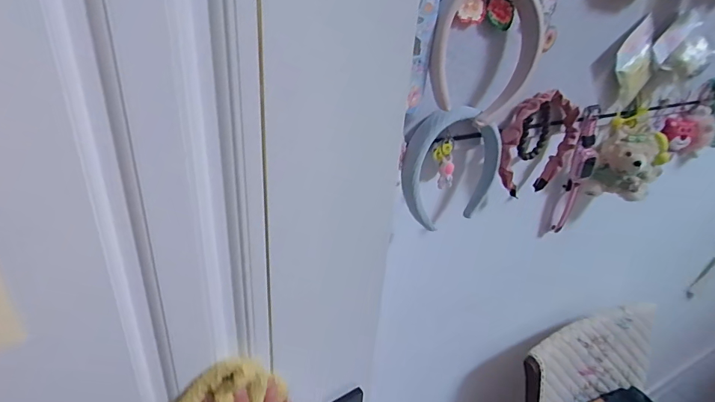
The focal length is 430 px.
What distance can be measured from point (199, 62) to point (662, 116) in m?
0.794

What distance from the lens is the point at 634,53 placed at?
60.6 cm

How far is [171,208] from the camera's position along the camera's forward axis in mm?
279

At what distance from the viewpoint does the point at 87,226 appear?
0.830 ft

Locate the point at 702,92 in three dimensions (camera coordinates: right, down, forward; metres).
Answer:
(0.612, -0.193, 0.758)

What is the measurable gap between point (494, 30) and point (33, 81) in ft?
1.457

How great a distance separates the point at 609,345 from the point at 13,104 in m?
1.100

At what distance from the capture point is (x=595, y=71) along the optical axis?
2.012 ft

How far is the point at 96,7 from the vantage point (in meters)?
0.209

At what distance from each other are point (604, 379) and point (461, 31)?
0.900m

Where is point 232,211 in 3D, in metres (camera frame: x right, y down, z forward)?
(-0.090, 0.008, 0.307)

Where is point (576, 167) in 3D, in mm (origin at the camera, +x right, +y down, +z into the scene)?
(344, -54, 673)

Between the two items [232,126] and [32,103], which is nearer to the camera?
[32,103]

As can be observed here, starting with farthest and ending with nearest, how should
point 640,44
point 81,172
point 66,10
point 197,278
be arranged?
point 640,44 → point 197,278 → point 81,172 → point 66,10

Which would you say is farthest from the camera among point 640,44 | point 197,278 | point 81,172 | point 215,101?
point 640,44

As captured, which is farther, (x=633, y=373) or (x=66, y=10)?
(x=633, y=373)

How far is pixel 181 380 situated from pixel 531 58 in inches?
19.38

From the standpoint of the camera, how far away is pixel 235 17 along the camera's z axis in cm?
24.8

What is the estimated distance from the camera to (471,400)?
3.478 ft

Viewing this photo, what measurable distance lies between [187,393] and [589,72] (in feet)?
2.094

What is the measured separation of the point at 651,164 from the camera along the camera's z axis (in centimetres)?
68.7

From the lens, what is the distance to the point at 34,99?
0.690 feet
